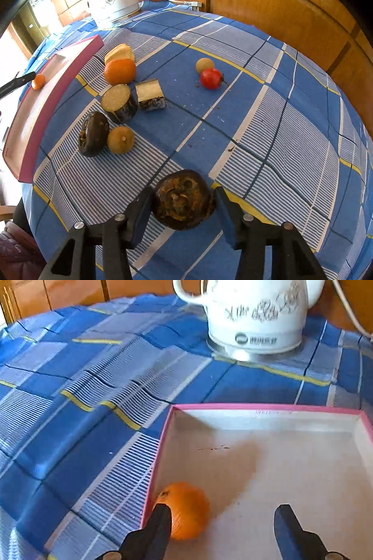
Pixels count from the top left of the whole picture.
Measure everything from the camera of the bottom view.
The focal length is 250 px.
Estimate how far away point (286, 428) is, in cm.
23.6
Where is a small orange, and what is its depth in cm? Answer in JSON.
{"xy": [187, 510], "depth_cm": 15.8}
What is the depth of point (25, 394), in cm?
31.3
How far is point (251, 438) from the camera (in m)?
0.233
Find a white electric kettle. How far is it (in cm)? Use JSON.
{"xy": [256, 299], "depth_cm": 27.0}
